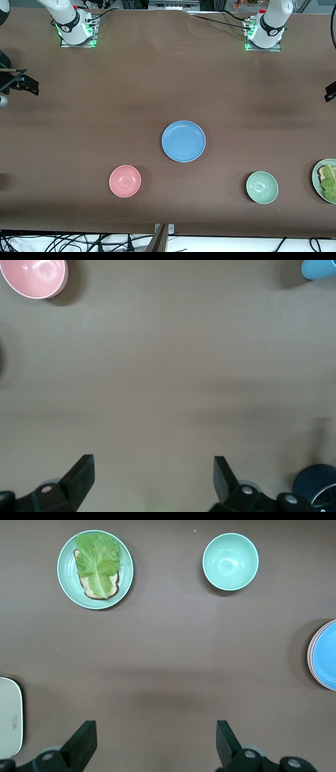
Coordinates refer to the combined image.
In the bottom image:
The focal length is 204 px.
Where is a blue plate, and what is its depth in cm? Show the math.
Position in the image: (328, 654)
Edge pixels: (323, 631), (323, 684)
Span in the image = 684 - 631 = 53 px
Real span: about 14.3 cm
Depth = focal length * real span / span in the image = 204 * 14.3 / 53 = 55.0 cm
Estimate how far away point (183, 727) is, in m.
0.580
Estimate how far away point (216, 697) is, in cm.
56.9
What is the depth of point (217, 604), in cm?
54.7
